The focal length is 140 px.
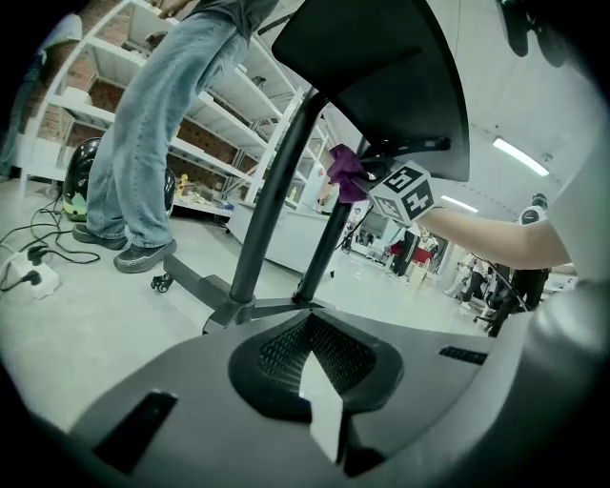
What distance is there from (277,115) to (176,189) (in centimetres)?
135.2

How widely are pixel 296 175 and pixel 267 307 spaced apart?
2.133 m

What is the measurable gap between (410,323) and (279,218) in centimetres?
112.2

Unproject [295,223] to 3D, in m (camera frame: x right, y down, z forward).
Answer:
(-0.064, -0.100, 0.897)

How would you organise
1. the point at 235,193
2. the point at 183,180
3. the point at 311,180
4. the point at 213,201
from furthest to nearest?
the point at 311,180 > the point at 235,193 > the point at 213,201 > the point at 183,180

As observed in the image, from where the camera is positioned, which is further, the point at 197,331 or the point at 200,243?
the point at 200,243

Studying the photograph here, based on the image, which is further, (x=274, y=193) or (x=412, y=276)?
(x=412, y=276)

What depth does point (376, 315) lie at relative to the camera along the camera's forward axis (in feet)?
2.450

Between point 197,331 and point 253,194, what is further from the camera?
point 253,194

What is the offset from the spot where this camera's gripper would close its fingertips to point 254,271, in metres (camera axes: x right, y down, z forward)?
(-0.111, 0.010, 0.162)

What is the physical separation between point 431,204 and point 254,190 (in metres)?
1.621

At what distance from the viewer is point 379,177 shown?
27.9cm

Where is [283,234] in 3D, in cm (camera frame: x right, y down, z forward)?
(-14.8, -2.9, 93.0)

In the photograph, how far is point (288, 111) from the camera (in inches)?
55.00

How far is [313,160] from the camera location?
2.337 meters

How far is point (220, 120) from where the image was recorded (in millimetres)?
1040

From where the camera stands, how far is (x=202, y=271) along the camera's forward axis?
54.0cm

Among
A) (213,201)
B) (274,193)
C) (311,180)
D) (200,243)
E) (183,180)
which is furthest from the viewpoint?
(311,180)

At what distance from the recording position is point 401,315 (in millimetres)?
839

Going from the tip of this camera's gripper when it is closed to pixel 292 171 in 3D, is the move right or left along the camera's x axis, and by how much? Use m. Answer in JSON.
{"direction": "left", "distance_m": 0.034}

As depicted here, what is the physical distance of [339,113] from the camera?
2.399 m

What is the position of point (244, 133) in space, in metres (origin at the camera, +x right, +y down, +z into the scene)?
(-0.648, -1.109, 1.243)

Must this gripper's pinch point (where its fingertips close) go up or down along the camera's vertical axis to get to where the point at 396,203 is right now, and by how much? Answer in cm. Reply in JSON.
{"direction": "up", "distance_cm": 10.6}

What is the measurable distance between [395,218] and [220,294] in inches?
15.18

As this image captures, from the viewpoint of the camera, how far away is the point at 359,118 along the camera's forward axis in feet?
0.849

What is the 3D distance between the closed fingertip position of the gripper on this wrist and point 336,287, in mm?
950

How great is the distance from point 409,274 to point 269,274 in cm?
306.4
